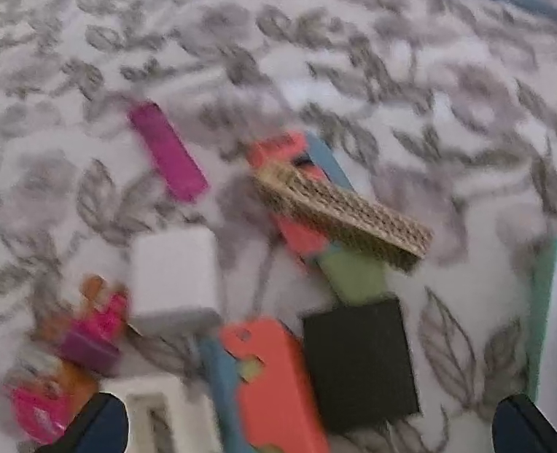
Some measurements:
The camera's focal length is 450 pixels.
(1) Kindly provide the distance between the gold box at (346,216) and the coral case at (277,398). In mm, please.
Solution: 81 millimetres
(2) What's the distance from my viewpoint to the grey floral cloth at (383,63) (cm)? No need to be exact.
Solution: 30 centimetres
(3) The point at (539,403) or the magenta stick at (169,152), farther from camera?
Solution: The magenta stick at (169,152)
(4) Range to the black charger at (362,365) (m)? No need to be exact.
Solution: 0.17 metres
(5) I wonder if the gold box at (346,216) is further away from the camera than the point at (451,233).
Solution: No
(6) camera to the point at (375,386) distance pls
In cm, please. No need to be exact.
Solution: 16 centimetres
